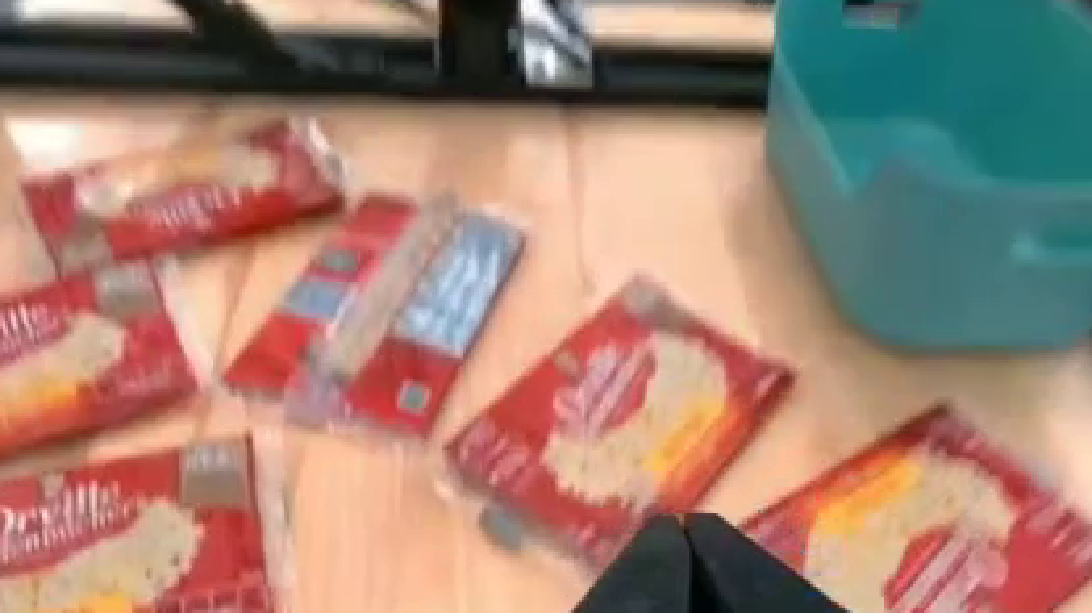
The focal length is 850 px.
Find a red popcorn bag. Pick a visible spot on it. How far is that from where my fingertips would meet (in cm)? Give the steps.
Where the fingertips would meet: at (676, 546), depth ~ 10.9 cm
Red popcorn bag: at (196, 196), depth ~ 49.2 cm
Ahead = object depth - fingertip depth = 49.2 - 10.9 = 38.3 cm
Right of the fingertips ~ -24.2 cm
Down from the fingertips ~ -13.8 cm
Distance = sqrt(ahead**2 + right**2 + down**2) = sqrt(38.3**2 + (-24.2)**2 + (-13.8)**2) = 47.4 cm
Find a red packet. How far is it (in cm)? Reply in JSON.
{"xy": [932, 538], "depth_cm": 37.5}
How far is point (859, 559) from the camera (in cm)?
36.4
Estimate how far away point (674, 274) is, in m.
0.501
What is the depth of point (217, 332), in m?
0.437
